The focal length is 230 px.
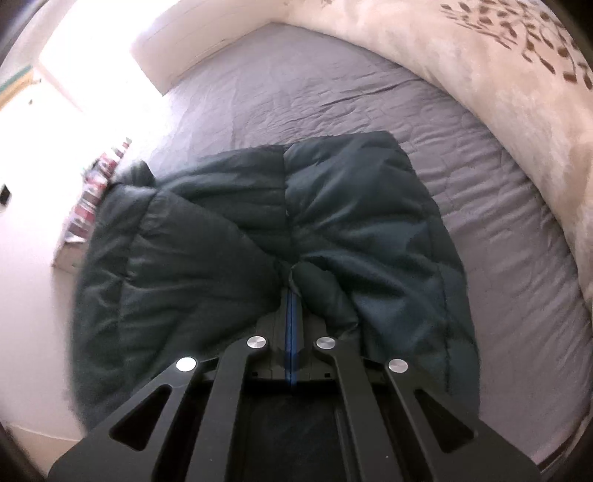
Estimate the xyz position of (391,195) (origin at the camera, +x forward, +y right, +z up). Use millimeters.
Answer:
(117, 54, 24)

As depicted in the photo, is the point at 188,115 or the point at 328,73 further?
the point at 188,115

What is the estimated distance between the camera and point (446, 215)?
133 mm

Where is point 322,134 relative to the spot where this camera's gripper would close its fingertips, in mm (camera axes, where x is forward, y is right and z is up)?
(90, 29, 145)

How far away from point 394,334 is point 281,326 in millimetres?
52

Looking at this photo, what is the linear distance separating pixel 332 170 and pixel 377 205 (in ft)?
0.12

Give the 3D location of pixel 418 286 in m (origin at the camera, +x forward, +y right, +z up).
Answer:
(0.096, 0.060, -0.023)

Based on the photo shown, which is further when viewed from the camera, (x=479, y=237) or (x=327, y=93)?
(x=327, y=93)

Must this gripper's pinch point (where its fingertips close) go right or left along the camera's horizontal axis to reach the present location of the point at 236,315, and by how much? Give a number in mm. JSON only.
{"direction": "left", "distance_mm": 30}

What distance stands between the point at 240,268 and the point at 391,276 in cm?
7.6

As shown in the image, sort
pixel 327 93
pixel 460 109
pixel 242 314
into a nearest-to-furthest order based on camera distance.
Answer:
pixel 242 314
pixel 460 109
pixel 327 93

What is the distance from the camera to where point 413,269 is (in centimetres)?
10.0

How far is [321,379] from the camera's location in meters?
0.06

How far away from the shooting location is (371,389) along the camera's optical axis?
0.170 ft

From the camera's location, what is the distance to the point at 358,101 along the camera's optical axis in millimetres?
226

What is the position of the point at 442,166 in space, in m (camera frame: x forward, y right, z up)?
(0.150, 0.121, 0.059)

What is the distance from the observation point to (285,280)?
4.65 inches

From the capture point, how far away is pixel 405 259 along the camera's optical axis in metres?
0.10

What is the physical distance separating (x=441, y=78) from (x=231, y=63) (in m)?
0.77

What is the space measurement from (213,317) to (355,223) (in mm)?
90

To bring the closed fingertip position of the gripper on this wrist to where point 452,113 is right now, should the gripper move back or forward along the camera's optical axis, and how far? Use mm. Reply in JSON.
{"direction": "forward", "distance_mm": 37}

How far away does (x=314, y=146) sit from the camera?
15.6 centimetres

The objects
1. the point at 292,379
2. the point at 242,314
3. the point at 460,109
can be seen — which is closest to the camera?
the point at 292,379

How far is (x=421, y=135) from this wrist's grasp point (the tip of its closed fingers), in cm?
18.0

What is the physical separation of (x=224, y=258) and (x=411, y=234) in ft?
0.32

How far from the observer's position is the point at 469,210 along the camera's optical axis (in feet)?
0.41

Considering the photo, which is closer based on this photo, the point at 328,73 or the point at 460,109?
the point at 460,109
